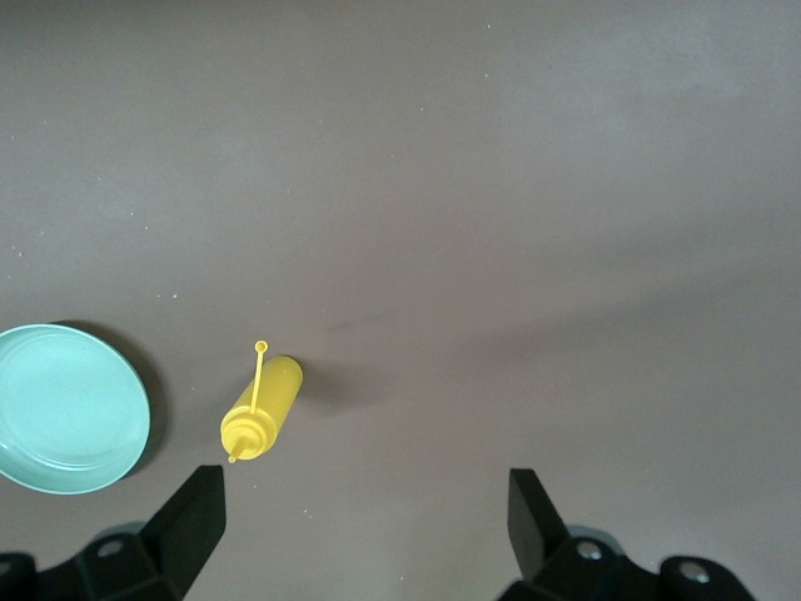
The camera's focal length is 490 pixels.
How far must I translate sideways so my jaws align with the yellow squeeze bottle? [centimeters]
left 11.0
